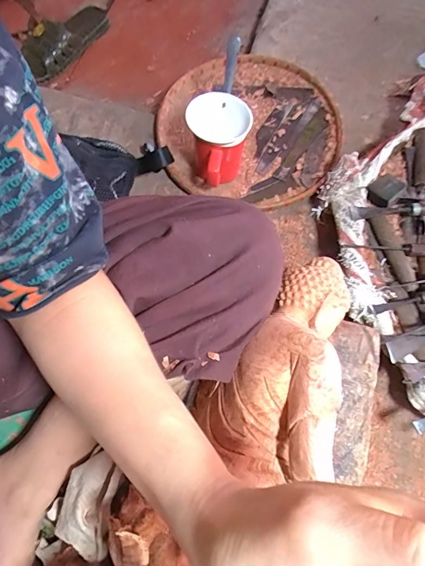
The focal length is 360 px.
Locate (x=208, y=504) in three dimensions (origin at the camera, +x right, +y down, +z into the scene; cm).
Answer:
(-0.1, 9.0, 14.4)

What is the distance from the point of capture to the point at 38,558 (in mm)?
361

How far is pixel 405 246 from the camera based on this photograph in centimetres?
45.8

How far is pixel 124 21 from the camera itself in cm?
78.8

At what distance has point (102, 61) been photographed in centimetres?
76.0

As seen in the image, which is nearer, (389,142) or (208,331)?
(208,331)

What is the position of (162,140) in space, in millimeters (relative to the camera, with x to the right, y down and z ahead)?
(-82, -236, 588)

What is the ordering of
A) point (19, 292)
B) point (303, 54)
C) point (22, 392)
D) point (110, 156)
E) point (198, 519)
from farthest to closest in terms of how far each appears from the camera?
point (303, 54) > point (110, 156) > point (22, 392) > point (19, 292) > point (198, 519)

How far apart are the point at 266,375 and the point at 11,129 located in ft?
0.777

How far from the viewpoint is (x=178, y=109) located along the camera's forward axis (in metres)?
0.626

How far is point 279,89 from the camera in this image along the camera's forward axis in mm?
689

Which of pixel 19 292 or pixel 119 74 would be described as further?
pixel 119 74

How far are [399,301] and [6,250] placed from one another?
1.394 feet

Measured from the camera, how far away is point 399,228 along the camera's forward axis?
49.0cm

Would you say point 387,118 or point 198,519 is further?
point 387,118

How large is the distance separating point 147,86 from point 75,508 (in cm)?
72.2

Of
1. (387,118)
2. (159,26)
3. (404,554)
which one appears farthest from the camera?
(159,26)

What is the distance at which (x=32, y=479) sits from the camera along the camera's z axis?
0.355 m

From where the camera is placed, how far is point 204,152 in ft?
1.687

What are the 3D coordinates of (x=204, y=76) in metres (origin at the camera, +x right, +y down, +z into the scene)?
(-0.014, -0.378, 0.651)

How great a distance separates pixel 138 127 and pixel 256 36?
372mm

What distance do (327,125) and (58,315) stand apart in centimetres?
58.5

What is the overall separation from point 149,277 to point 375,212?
352mm
